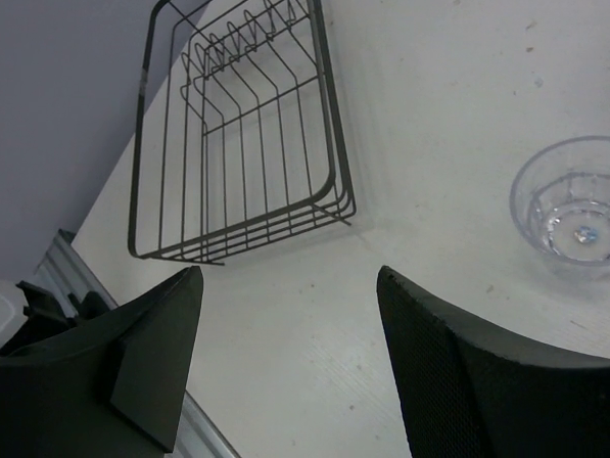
Q: Is the rack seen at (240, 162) less than 0.25 m from where the fingers end?
A: No
